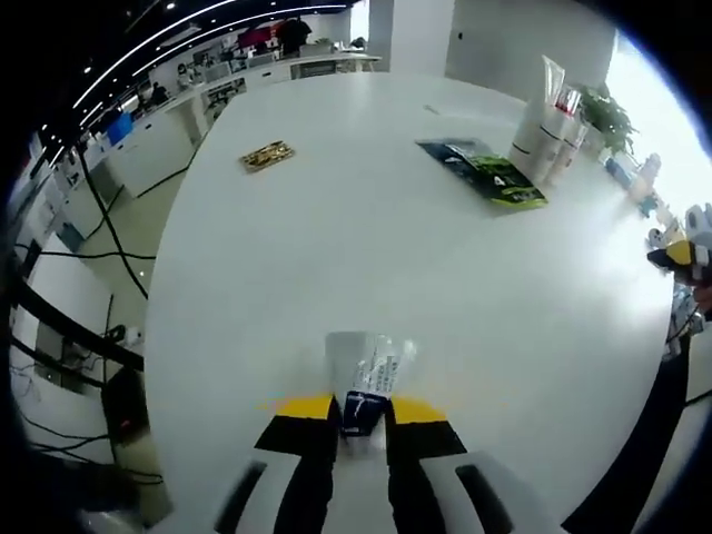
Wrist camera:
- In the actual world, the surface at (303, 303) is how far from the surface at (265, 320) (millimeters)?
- 28 mm.
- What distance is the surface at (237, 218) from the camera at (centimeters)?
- 19.3 cm.
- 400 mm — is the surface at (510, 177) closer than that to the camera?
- Yes.
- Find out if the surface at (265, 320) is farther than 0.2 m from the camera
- No.
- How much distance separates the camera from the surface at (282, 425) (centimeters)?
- 7.7 cm.
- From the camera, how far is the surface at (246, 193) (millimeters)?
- 211 mm.
